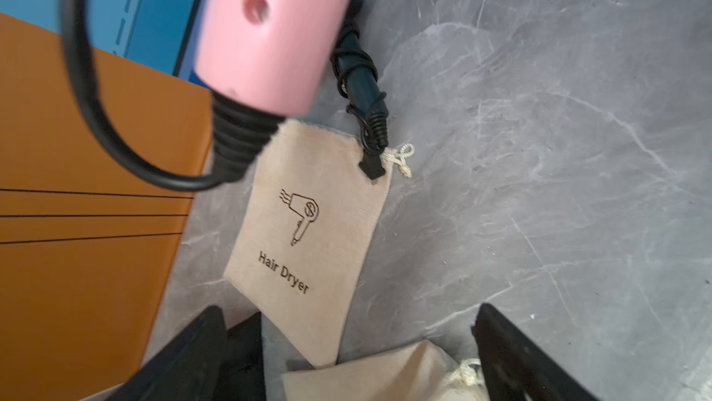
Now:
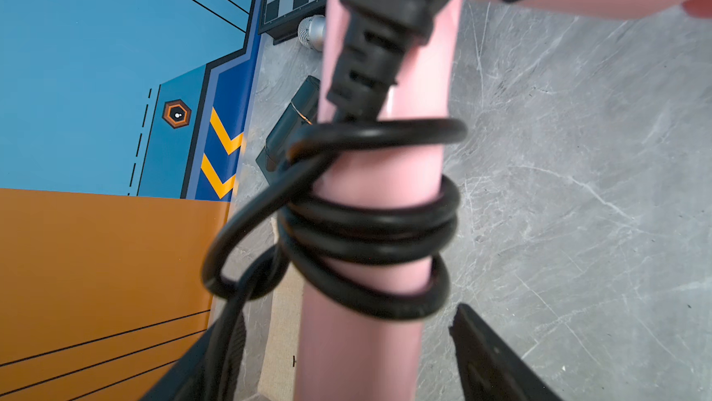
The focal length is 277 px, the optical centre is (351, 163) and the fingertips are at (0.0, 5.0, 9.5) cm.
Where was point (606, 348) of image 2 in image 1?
[588, 306]
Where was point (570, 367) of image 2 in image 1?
[540, 316]
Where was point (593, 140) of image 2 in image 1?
[657, 71]
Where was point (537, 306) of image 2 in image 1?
[523, 250]
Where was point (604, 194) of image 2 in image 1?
[647, 139]
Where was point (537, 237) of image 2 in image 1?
[547, 177]
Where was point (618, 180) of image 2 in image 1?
[673, 125]
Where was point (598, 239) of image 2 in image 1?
[621, 190]
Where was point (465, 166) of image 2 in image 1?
[485, 85]
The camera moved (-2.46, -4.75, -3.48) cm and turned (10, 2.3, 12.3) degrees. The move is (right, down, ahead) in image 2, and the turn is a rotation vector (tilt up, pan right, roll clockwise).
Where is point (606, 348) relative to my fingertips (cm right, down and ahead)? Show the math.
Same point in image 1: (588, 306)
Lens distortion: small, but non-square pixels can throw off triangulation
Depth by eye ≈ 21.8 cm
Right of the camera ≈ 20.2 cm
Down from the camera ≈ 13.6 cm
Offset = (right, down, depth) − fingertips = (20.2, 13.6, 21.8) − (0.0, 5.0, 9.5) = (20.2, 8.6, 12.3) cm
Between the fingers? no
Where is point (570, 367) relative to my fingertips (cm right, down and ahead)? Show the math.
Same point in image 1: (540, 316)
Lens distortion: small, but non-square pixels can throw off triangulation
Depth by eye ≈ 22.8 cm
Right of the camera ≈ 18.2 cm
Down from the camera ≈ 15.7 cm
Offset = (right, down, depth) − fingertips = (18.2, 15.7, 22.8) − (0.0, 5.0, 9.5) = (18.2, 10.7, 13.3) cm
Between the fingers? no
